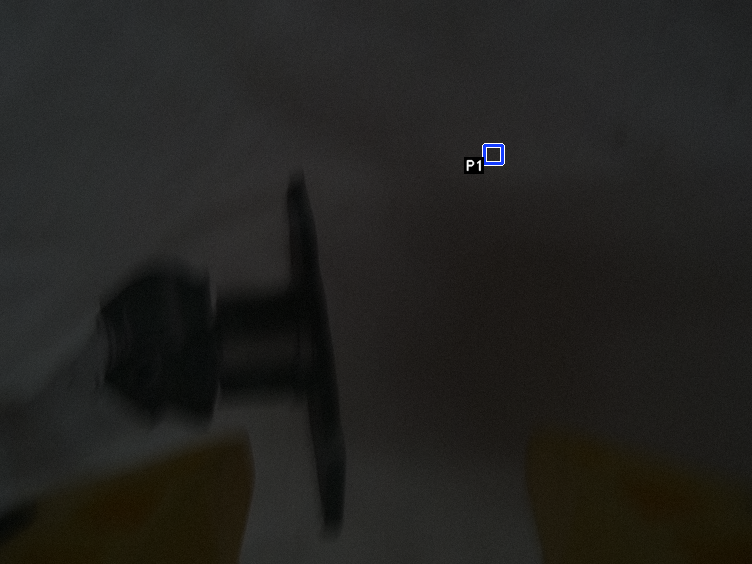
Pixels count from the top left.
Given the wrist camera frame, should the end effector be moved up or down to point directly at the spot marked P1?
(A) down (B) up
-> B
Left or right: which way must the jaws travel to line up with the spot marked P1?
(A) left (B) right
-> B
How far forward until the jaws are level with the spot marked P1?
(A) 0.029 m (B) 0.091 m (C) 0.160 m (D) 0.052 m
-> B
